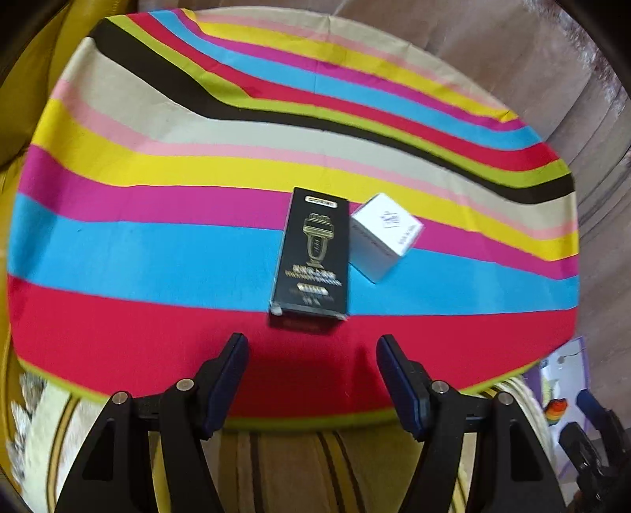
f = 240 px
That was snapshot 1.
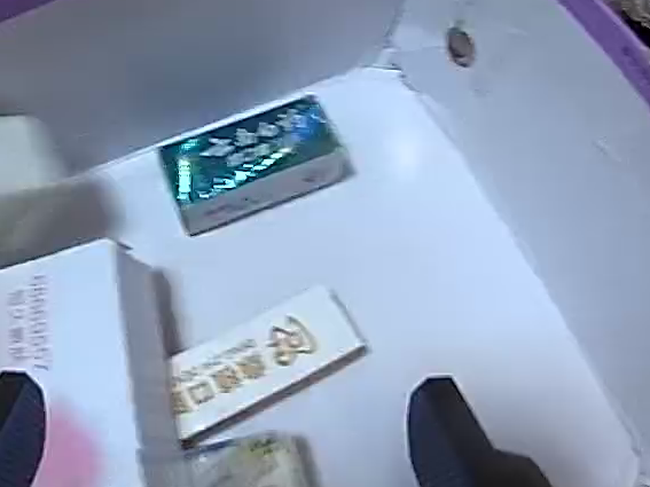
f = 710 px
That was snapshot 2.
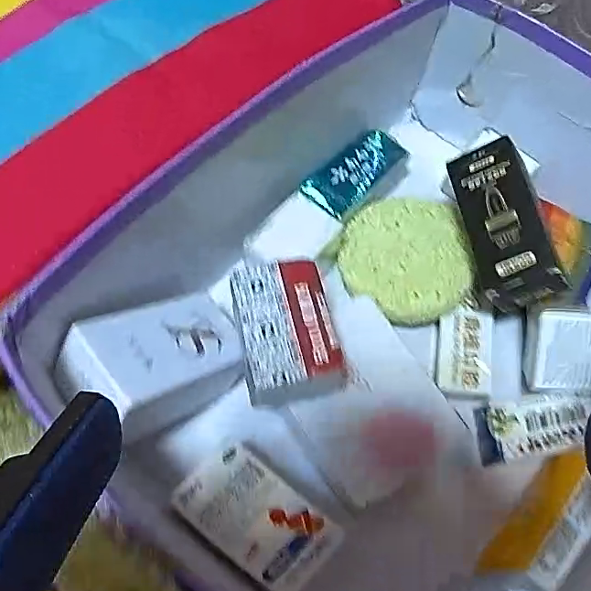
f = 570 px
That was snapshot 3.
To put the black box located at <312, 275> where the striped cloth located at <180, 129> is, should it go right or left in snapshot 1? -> Left
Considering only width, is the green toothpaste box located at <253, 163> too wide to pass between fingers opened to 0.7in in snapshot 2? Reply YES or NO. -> YES
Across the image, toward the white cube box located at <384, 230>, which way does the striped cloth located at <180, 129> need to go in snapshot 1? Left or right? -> Right
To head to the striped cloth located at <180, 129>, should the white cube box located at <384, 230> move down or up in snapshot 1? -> Up
